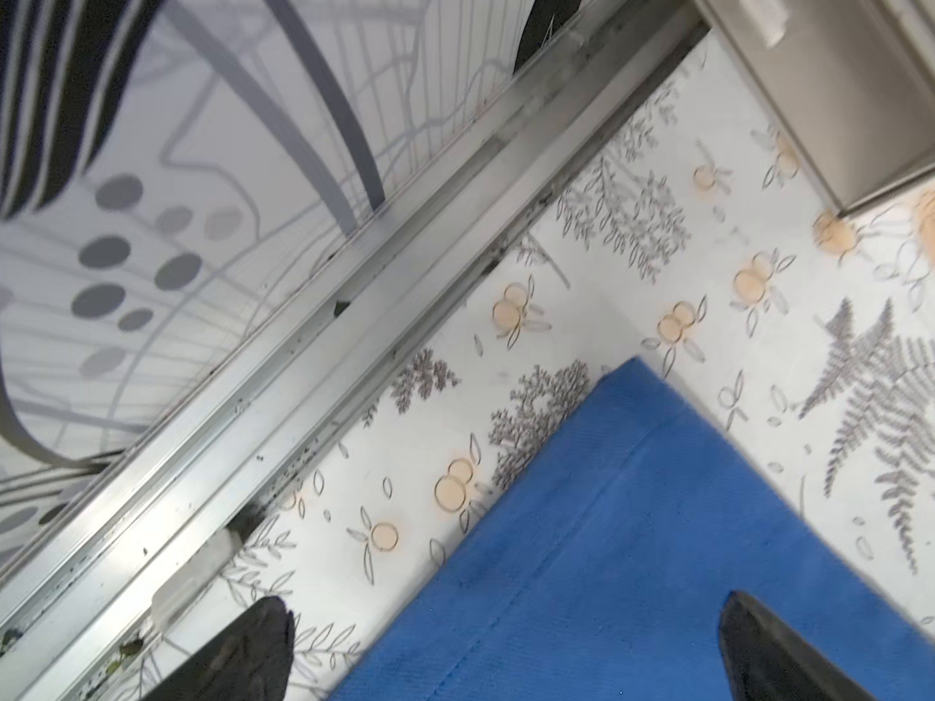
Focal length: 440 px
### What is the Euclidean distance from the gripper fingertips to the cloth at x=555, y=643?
Around 6.4 cm

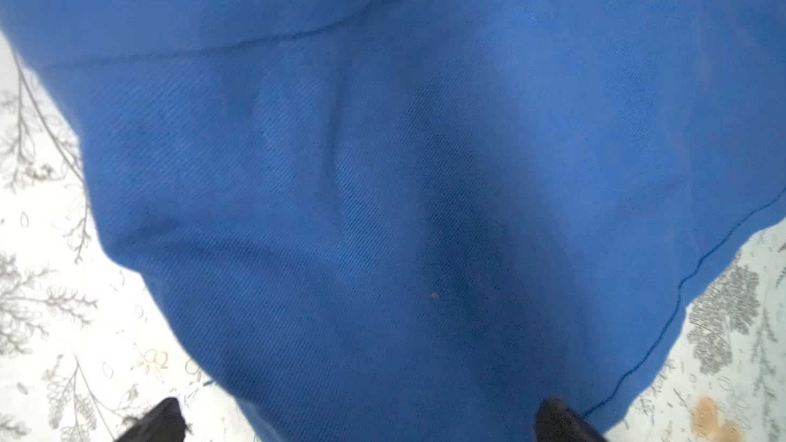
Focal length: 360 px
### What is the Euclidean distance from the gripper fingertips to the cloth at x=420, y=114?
Around 10.7 cm

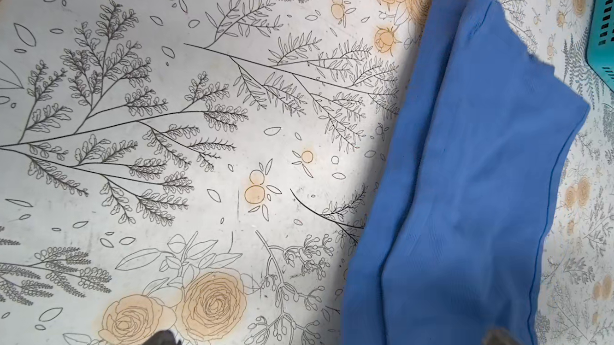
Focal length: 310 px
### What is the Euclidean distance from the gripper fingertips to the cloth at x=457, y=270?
Around 20.8 cm

